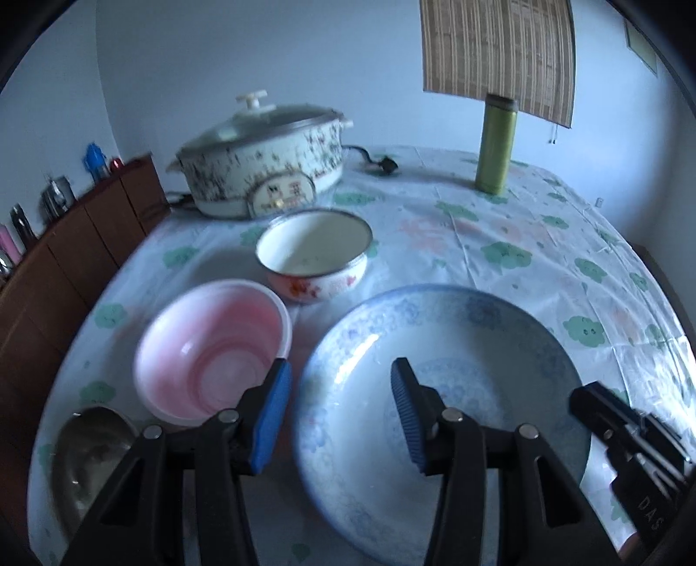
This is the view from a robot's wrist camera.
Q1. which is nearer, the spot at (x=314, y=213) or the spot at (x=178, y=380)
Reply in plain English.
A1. Closer: the spot at (x=178, y=380)

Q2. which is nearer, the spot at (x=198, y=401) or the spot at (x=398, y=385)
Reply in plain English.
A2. Closer: the spot at (x=398, y=385)

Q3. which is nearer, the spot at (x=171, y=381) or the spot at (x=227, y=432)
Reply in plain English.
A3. Closer: the spot at (x=227, y=432)

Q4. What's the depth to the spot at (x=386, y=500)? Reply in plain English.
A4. Estimated at 10.3 centimetres.

